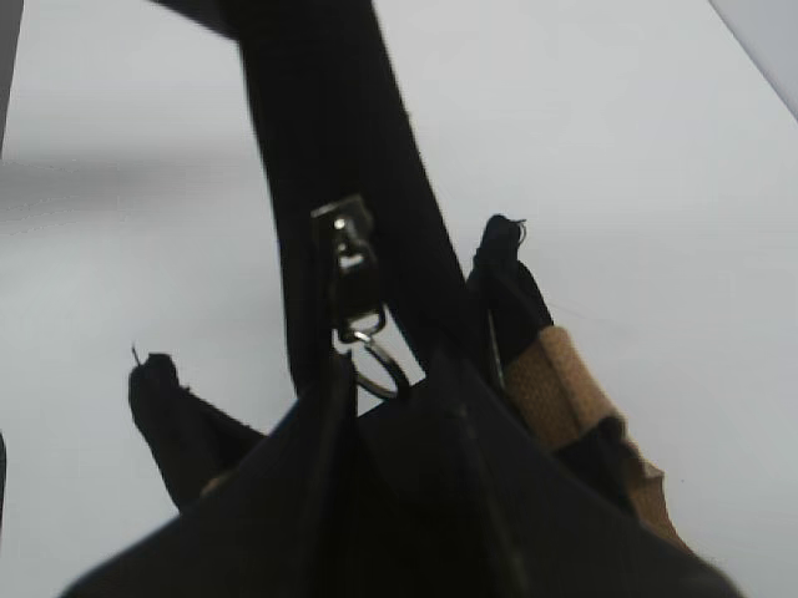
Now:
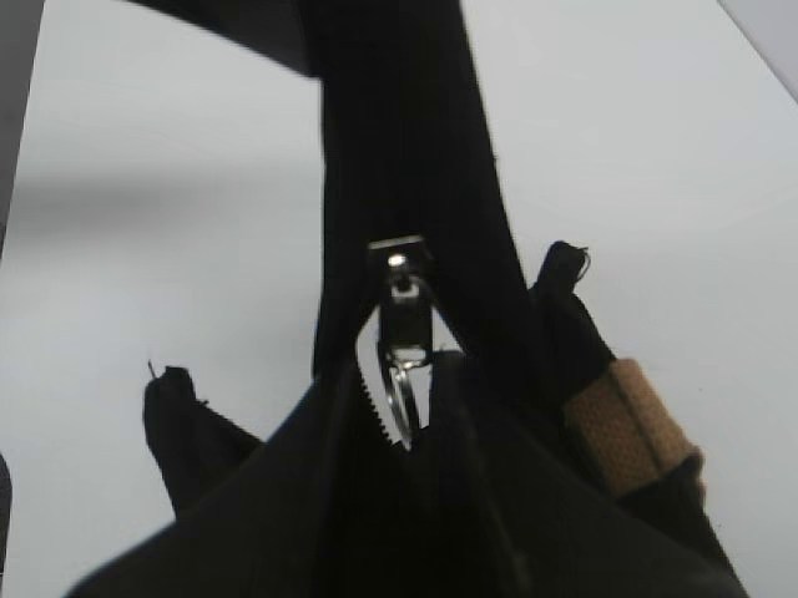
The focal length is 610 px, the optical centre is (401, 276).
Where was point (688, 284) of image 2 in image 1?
[650, 268]
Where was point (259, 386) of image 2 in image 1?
[236, 360]
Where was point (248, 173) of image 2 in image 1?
[231, 157]
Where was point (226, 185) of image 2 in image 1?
[209, 167]
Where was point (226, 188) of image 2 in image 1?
[209, 171]
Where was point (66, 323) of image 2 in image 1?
[53, 298]
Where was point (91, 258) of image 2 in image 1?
[77, 237]
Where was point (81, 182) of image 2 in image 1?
[69, 163]
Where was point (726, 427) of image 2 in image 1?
[677, 403]
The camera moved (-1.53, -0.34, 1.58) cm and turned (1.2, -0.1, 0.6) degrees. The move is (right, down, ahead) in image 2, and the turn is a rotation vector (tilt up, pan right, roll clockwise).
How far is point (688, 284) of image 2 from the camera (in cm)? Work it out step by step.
Match in image 1: (650, 268)
Lens distortion: small
With the camera's turn undone = (650, 268) rotated by (-1.2, 0.1, -0.6) degrees = (651, 278)
Parallax in x = 651 - 688 = -37 px
Pixels from centre = 651 - 401 = 250 px
Depth = (focal length · move right - pixels from centre · move ahead) / parallax = (610 · (-1.53) - 250 · 1.58) / (-37) = (-933.3 - 395) / (-37) = -1328.3 / (-37) = 35.9 cm
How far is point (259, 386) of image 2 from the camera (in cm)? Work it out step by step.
Match in image 1: (236, 360)
Lens distortion: small
With the camera's turn undone = (236, 360) rotated by (-1.2, 0.1, -0.6) degrees = (238, 375)
Parallax in x = 238 - 259 = -21 px
Pixels from centre = 238 - 401 = -163 px
Depth = (focal length · move right - pixels from centre · move ahead) / parallax = (610 · (-1.53) - (-163) · 1.58) / (-21) = (-933.3 - (-257.54)) / (-21) = -675.76 / (-21) = 32.2 cm
